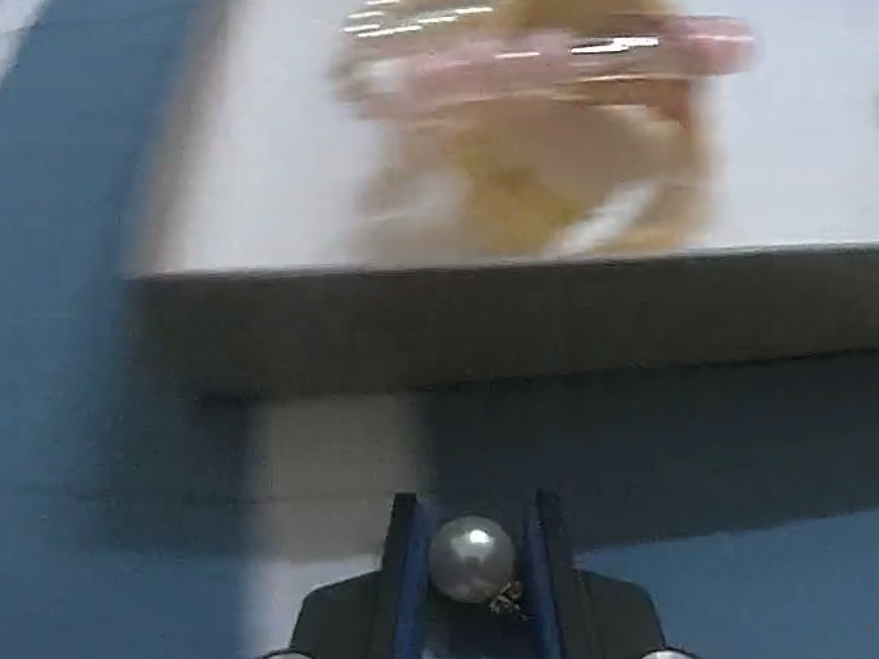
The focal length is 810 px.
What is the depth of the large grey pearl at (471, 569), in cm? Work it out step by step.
Actual size ≈ 1.3 cm
Endpoints: (471, 517), (471, 603)
Apparent size = 603 - 517 = 86 px
Distance = focal length × actual size / apparent size = 810 × 1.3 / 86 = 12.2 cm
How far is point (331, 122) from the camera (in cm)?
19.7
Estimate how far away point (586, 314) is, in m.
0.13
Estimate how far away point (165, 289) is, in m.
0.12
